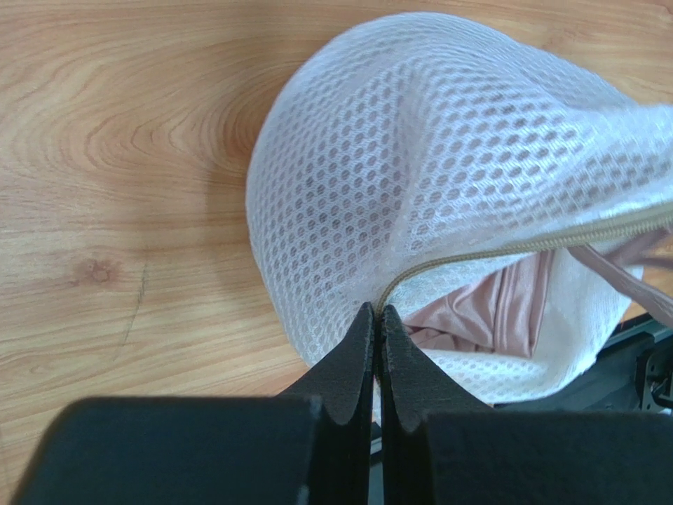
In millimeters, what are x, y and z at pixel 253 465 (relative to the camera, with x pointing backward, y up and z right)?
(-31, -14, -6)

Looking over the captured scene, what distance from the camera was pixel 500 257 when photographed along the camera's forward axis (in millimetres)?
126

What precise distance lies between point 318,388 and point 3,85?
0.533ft

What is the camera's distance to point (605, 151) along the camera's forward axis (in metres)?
0.121

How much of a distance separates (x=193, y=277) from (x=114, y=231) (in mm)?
36

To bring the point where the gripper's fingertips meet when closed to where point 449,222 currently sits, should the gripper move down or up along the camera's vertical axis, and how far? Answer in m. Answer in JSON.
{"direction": "up", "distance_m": 0.029}

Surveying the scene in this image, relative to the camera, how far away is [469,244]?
12.5 cm

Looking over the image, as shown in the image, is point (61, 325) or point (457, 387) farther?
point (61, 325)

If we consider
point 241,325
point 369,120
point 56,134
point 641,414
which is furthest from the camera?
point 241,325

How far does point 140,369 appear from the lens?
20.5 cm

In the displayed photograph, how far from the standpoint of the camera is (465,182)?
0.125 m

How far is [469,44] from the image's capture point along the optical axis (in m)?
0.150

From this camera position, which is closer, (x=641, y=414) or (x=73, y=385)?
(x=641, y=414)

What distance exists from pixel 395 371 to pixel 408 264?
0.047m

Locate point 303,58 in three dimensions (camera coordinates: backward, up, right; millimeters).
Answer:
(-210, 88, -14)

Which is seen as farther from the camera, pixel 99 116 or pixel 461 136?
pixel 99 116

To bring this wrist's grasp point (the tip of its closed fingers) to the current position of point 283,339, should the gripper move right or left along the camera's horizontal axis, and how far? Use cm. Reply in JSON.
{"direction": "left", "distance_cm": 4.0}

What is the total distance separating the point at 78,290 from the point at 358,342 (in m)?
0.134

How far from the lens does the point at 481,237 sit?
12.4 cm

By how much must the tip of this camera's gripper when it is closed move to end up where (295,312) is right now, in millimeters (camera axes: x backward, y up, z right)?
(-19, -1, -28)

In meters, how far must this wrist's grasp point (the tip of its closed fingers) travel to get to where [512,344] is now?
0.070

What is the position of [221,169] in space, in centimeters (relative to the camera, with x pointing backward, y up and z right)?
(-20.4, 3.6, -4.9)

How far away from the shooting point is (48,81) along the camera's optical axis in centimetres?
17.3

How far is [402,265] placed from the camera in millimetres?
132

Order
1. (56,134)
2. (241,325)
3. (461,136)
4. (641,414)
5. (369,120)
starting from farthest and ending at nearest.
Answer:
(241,325) → (56,134) → (369,120) → (461,136) → (641,414)

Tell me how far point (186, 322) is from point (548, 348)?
0.513 ft
